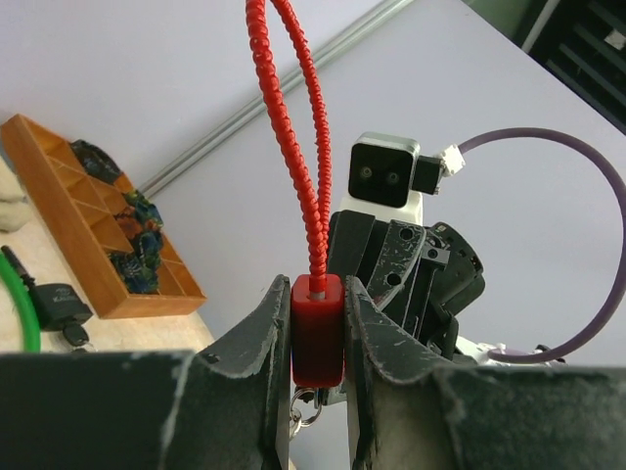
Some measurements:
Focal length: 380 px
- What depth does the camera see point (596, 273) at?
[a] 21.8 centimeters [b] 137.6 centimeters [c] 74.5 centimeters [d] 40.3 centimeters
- c
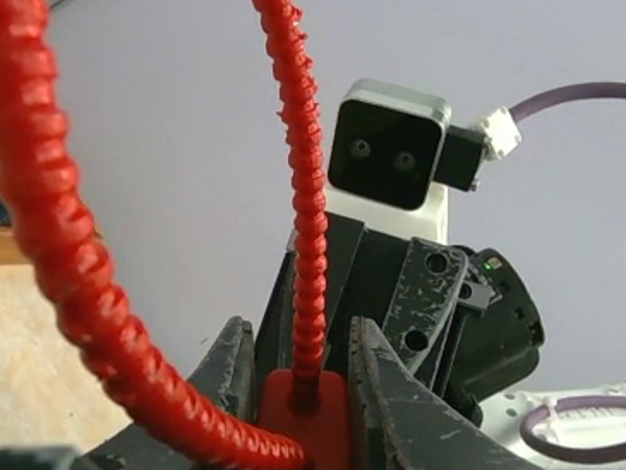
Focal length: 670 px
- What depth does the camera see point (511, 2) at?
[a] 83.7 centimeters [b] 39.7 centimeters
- a
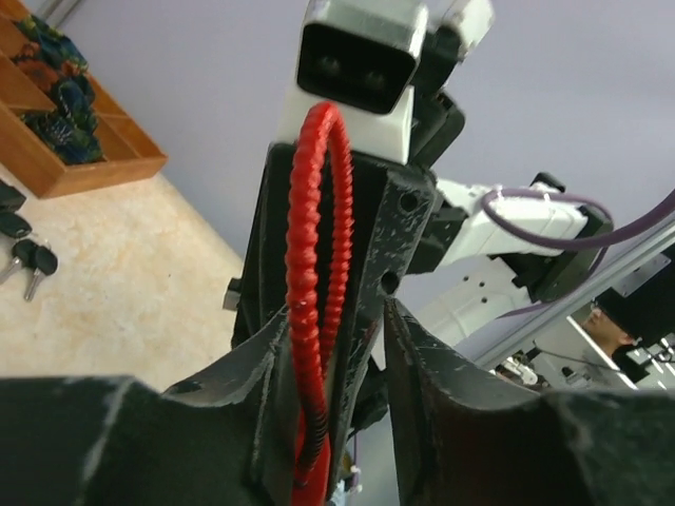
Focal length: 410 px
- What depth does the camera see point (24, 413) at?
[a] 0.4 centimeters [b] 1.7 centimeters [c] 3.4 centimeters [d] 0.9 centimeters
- c
